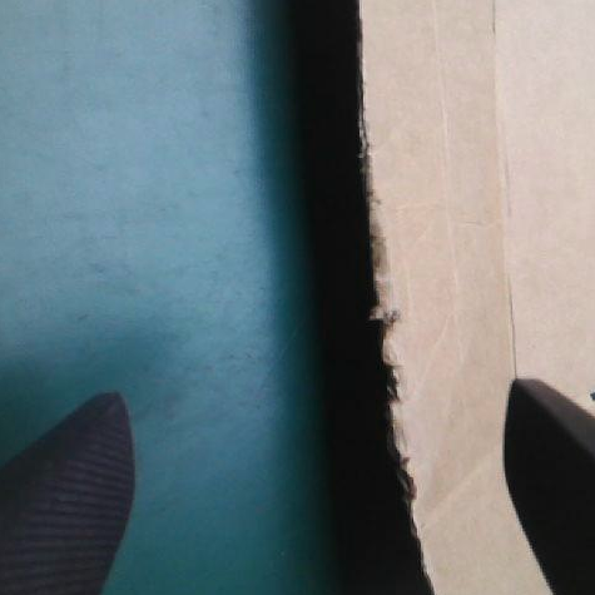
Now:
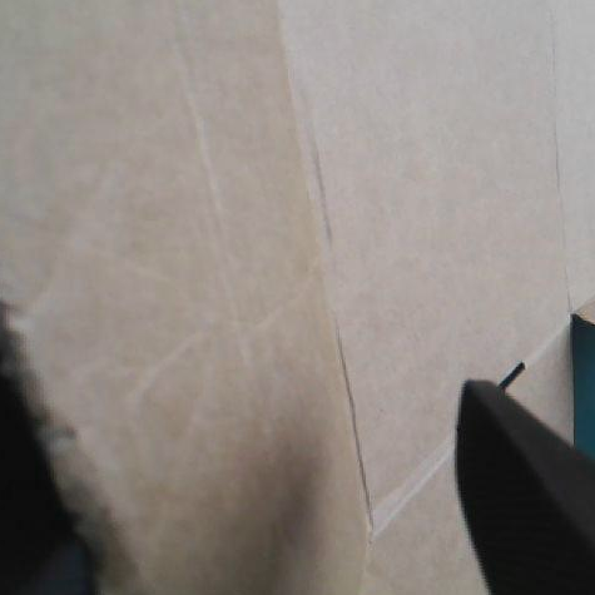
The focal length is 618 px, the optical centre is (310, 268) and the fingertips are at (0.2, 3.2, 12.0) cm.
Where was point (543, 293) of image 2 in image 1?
out of view
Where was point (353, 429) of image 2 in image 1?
[513, 348]
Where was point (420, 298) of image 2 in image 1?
[568, 281]
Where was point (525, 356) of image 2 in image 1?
out of view
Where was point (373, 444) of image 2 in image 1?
[524, 367]
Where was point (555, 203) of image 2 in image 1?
out of view
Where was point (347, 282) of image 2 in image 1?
[518, 247]
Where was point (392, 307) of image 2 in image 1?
[547, 279]
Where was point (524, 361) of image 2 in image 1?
out of view
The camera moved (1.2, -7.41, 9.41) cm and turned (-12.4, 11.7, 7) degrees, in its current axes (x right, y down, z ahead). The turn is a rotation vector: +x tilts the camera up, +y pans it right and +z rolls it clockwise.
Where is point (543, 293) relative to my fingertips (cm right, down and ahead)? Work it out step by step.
Match in image 1: out of view, so can't triangulate
Estimated depth ≈ 27.8 cm
Right of the camera = (x − centre x) × depth / focal length = (543 − 310) × 27.8 / 618 = 10.5 cm
Down from the camera = (y − centre y) × depth / focal length = (293 − 268) × 27.8 / 618 = 1.1 cm
Offset = (right, down, depth) − fingertips = (10.5, 1.1, 27.8) − (0.2, 3.2, 12.0) = (10.3, -2.1, 15.8) cm
Between the fingers? no
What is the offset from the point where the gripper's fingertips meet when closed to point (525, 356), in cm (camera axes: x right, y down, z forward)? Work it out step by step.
Match in image 1: out of view, so can't triangulate
Estimated depth ≈ 26.9 cm
Right of the camera = (x − centre x) × depth / focal length = (525 − 310) × 26.9 / 618 = 9.4 cm
Down from the camera = (y − centre y) × depth / focal length = (356 − 268) × 26.9 / 618 = 3.8 cm
Offset = (right, down, depth) − fingertips = (9.4, 3.8, 26.9) − (0.2, 3.2, 12.0) = (9.2, 0.6, 14.9) cm
Between the fingers? no
